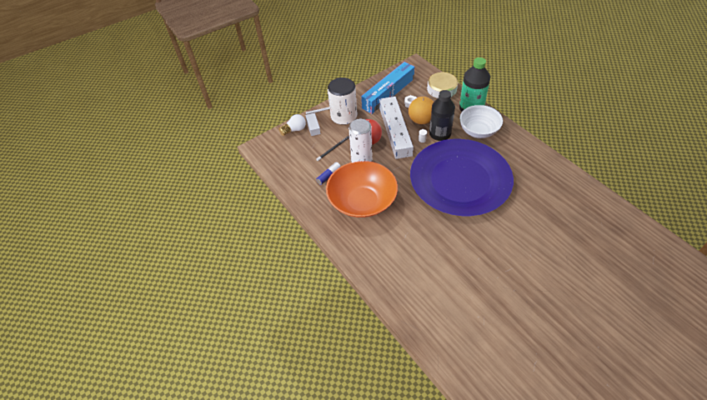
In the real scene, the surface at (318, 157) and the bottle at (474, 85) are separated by 0.45 m, point to point.
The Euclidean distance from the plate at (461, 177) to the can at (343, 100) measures 0.37 m.
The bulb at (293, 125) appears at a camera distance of 1.34 m.
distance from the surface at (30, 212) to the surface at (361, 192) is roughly 1.94 m
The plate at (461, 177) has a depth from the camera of 1.23 m.
